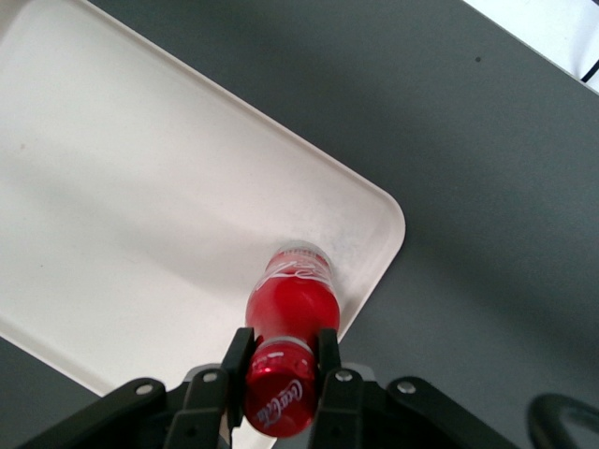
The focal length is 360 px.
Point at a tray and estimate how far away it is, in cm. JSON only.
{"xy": [153, 192], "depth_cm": 30.2}
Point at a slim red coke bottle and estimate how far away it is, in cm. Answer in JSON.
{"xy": [292, 303], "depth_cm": 17.3}
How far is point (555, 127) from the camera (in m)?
0.315
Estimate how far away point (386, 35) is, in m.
0.308
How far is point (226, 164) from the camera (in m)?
0.304
